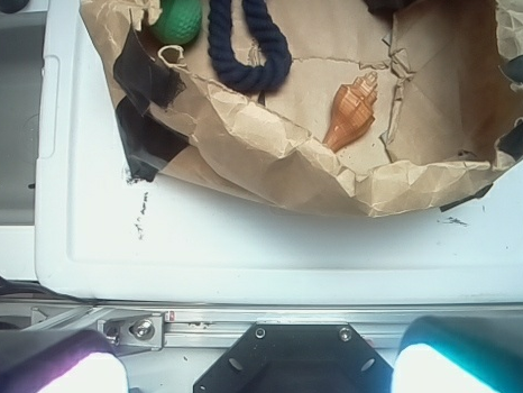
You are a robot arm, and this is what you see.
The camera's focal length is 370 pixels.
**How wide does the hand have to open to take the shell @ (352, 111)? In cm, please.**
3cm

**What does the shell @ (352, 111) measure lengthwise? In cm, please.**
5cm

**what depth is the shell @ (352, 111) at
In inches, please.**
10in

